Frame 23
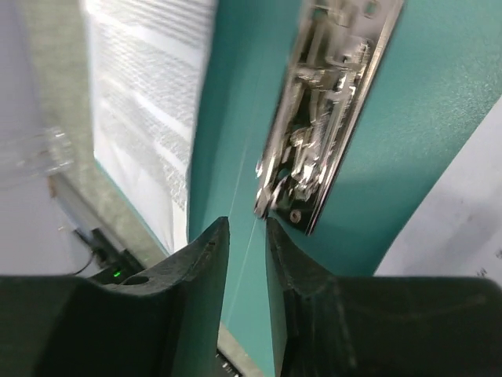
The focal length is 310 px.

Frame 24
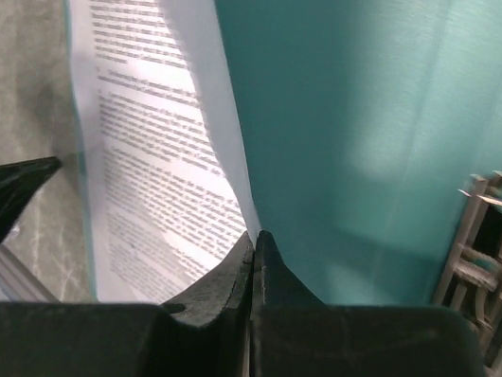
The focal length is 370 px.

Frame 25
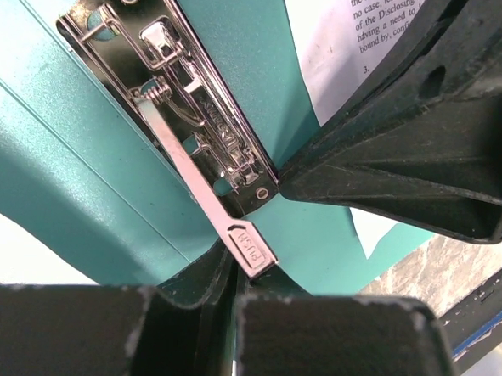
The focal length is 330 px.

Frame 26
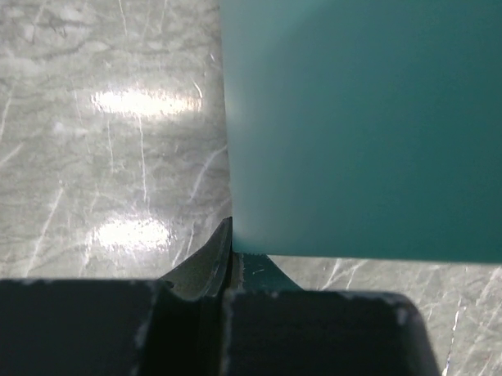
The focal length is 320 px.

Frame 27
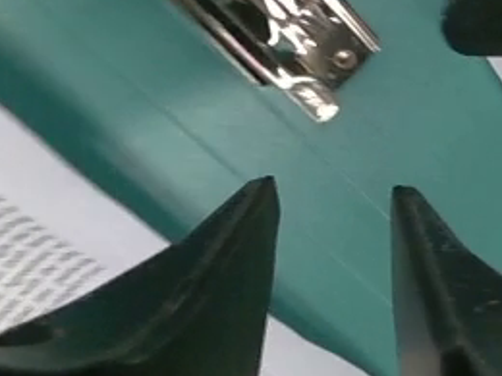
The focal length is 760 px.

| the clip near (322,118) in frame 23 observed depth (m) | 0.146 |
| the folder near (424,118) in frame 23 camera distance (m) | 0.117 |
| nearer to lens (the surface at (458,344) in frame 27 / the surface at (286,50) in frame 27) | surface at (458,344) in frame 27 |
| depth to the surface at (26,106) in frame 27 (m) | 0.200 |
